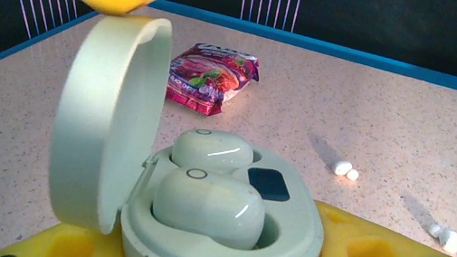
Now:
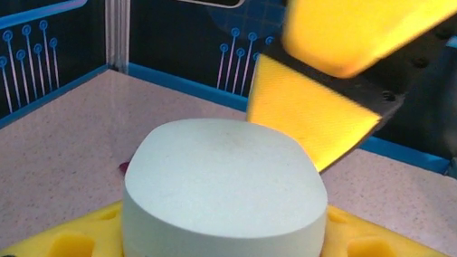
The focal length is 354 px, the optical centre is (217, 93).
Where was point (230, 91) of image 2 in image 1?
[254, 20]
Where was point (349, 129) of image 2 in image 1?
moved
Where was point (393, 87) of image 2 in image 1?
moved
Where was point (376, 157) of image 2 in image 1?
[413, 80]
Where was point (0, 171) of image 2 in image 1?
[20, 86]
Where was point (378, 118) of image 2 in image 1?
moved
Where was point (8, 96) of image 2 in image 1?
[26, 21]
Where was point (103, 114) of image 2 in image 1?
hidden
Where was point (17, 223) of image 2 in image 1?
[39, 130]
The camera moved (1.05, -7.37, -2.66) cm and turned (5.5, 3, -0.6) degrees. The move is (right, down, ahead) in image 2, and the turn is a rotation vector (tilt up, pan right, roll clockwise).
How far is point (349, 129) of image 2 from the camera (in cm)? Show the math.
Match in image 1: it moved, so can't triangulate
Depth ≈ 13.6 cm
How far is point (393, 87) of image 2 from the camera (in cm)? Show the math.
Match in image 1: it moved, so can't triangulate
Depth ≈ 15.1 cm
